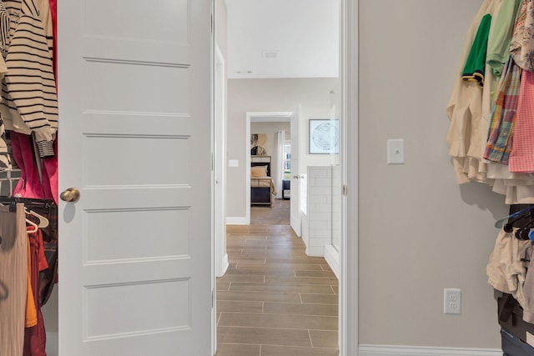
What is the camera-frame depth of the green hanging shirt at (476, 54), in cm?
126.1
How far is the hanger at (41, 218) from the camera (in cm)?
134.1
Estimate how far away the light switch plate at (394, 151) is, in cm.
148.9
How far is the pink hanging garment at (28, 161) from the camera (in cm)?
134.8
